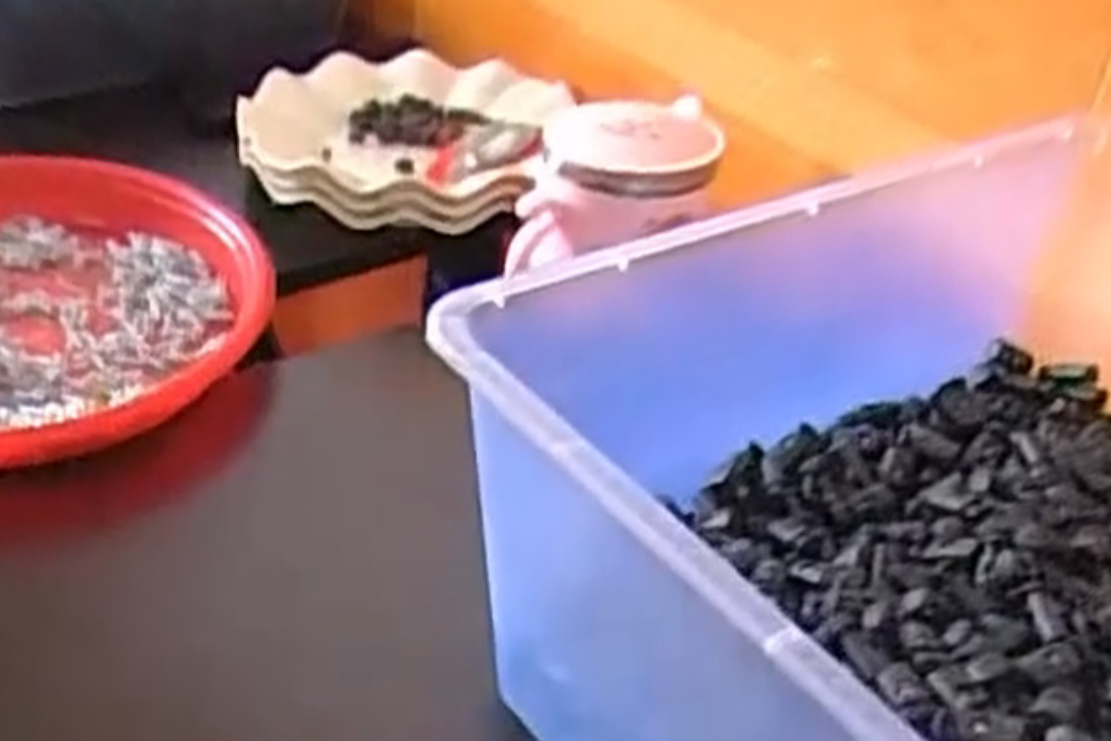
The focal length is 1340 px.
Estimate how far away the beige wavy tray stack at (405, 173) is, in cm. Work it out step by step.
Edge pixels: (241, 97), (562, 112)
Real span ≈ 18.0 cm
Span in pixels = sqrt((562 - 241)^2 + (112 - 97)^2) = 321 px
Distance = focal length * real span / span in pixels = 1340 * 18.0 / 321 = 75.1 cm
